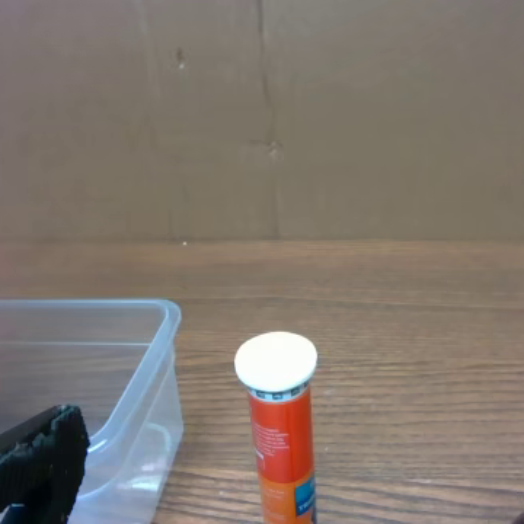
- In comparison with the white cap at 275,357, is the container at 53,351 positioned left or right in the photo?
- left
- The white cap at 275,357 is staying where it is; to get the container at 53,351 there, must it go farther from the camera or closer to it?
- closer
